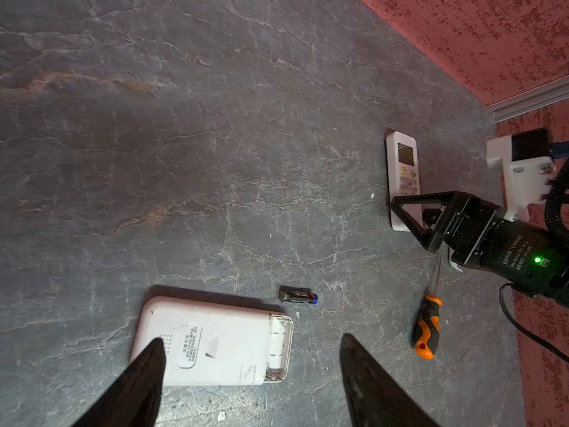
In a mirrored copy of this image, which would be further right, the white remote control or the dark battery at (289, 294)?
A. the white remote control
B. the dark battery
B. the dark battery
At a constant speed, which of the white remote control or the dark battery at (289, 294) would the camera reach later if heading straight for it?
A. the white remote control
B. the dark battery
A. the white remote control
Which sideways nudge to the white remote control is the risky one with the dark battery at (289, 294) nearby, right or left from the camera's view?
A. right
B. left
B. left
In pixel coordinates where y counts downward from the top row, which of the white remote control or the dark battery at (289, 294) has the larger y value?
A. the white remote control
B. the dark battery
B. the dark battery
With +z pointing forward from the camera, does the dark battery at (289, 294) have the lesser z coordinate compared with the white remote control?
A. no
B. yes
B. yes
